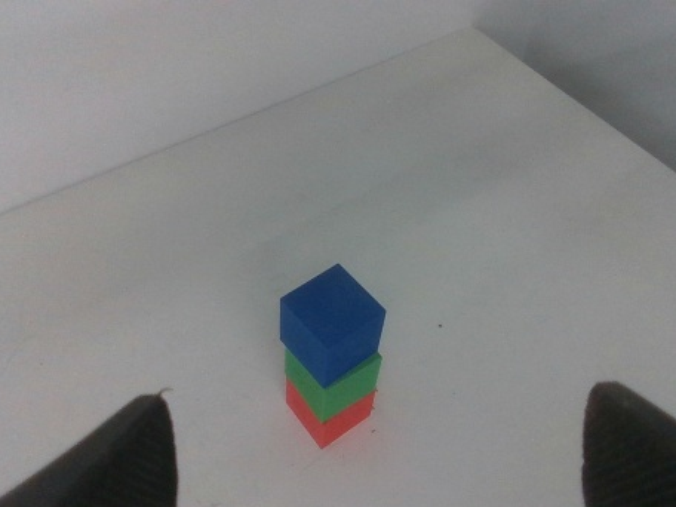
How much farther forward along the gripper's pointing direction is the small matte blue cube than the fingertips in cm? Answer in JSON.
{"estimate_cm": 28.5}
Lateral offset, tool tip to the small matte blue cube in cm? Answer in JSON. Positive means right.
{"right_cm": -1.9}
